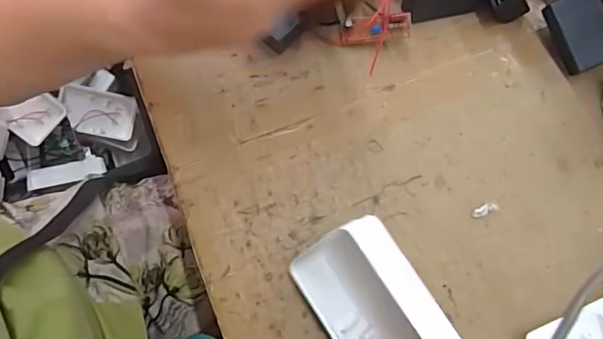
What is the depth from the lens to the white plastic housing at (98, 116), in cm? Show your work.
Edge pixels: (58, 98), (136, 115)
Actual span across the view ≈ 9.9 cm
Apparent span = √((136 − 58)² + (115 − 98)²) = 80 px
Focal length ≈ 480 px
Distance = focal length × actual span ÷ apparent span = 480 × 9.9 ÷ 80 = 59.4 cm
